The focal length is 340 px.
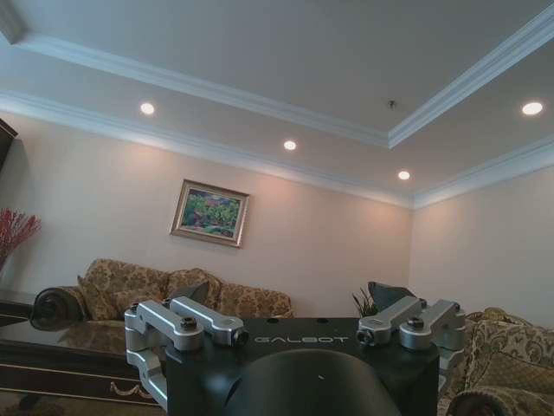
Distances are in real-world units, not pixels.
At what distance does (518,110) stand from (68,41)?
11.606 ft

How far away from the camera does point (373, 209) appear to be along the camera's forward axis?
4251 mm

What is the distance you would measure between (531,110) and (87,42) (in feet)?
11.297

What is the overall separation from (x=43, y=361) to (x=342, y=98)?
2.662 m

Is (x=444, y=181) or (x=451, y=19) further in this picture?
(x=444, y=181)

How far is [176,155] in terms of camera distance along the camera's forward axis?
12.529ft

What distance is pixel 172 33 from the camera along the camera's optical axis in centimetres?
244.7

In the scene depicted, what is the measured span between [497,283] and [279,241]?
7.000 feet

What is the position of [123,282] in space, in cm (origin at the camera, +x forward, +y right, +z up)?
(311.5, -138.6, -66.4)

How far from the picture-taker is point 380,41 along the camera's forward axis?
2197 millimetres

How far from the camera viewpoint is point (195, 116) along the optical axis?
3.366 meters

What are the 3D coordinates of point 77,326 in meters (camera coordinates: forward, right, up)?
(2.010, -1.174, -0.696)

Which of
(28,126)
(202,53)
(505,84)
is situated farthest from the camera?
(28,126)

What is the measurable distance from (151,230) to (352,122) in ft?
7.617

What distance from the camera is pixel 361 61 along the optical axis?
95.02 inches

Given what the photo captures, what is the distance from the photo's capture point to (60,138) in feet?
11.674

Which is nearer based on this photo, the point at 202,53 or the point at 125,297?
the point at 202,53

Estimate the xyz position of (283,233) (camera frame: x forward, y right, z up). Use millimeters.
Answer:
(3909, 120, -267)

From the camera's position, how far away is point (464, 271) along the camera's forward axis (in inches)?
130.41

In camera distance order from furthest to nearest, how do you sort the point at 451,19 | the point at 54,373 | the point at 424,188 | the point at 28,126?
1. the point at 424,188
2. the point at 28,126
3. the point at 451,19
4. the point at 54,373

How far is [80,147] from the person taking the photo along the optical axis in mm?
3585

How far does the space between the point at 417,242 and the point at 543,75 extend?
7.852 ft

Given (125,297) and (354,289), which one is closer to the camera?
(125,297)
